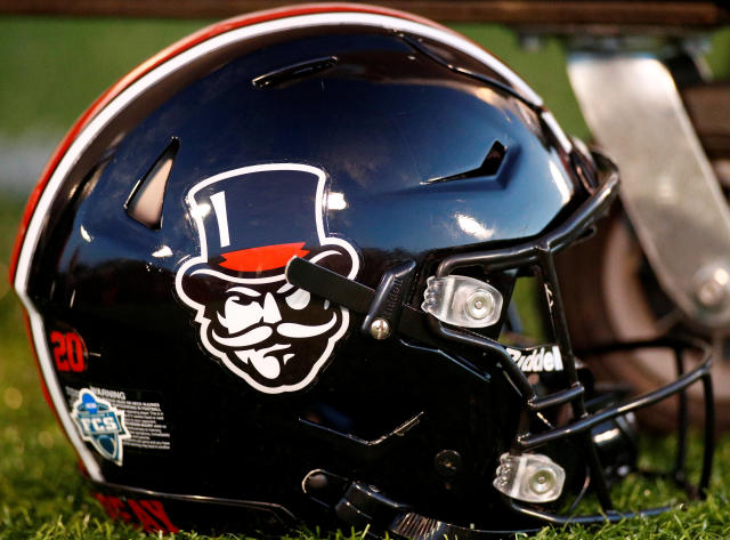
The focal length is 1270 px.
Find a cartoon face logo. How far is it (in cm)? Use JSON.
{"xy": [256, 273], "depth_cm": 61.6}
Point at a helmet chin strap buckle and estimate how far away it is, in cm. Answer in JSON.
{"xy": [388, 301], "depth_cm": 61.4}
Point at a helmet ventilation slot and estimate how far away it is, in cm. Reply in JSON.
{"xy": [152, 190], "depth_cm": 63.0}
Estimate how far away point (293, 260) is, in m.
0.609
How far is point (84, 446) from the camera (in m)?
0.680
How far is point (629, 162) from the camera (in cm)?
78.9
